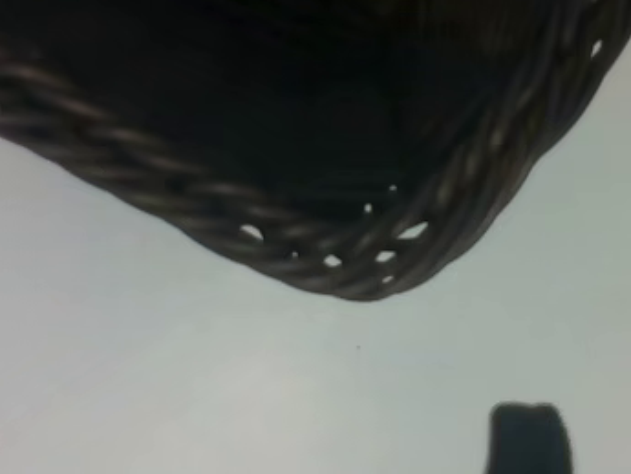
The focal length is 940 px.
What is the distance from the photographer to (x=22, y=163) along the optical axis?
0.236m

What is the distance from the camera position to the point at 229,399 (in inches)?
9.32

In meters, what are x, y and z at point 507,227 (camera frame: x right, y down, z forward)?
(0.046, -0.002, 0.224)

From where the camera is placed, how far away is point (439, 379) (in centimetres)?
23.1

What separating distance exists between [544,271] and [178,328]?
0.090m

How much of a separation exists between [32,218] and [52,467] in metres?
0.062

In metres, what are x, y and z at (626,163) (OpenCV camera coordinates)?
(0.075, -0.018, 0.220)

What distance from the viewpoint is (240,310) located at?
0.767 ft

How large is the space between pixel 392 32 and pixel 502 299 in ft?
0.230

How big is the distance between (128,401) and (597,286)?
0.387ft

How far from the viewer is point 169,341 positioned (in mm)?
236

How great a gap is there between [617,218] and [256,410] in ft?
0.328

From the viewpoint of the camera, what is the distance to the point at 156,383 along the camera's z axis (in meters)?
0.238

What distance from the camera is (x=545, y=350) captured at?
228mm

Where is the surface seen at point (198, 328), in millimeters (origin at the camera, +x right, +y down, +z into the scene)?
(-28, 22, 235)

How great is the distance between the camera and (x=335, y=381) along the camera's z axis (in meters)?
0.234

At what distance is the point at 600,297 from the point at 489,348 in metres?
0.030

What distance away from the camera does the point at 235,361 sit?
23.5 centimetres
